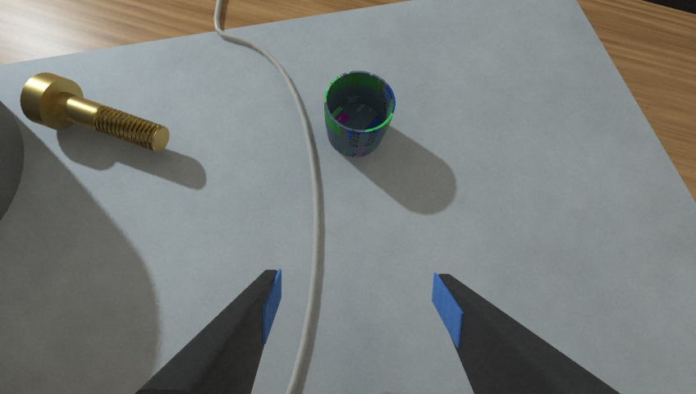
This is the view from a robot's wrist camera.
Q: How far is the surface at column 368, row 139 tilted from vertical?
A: 2°
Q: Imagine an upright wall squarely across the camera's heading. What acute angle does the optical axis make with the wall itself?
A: 20°
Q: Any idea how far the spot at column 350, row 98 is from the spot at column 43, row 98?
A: 171 millimeters
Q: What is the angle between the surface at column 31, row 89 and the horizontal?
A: 11°
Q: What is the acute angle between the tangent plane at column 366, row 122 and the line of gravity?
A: 90°
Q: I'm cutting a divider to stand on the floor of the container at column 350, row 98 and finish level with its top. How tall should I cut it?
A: 28 millimeters
